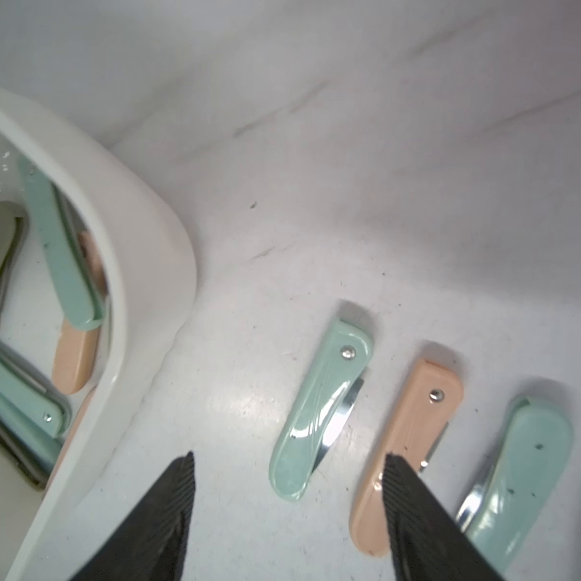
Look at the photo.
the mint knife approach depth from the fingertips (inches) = 2
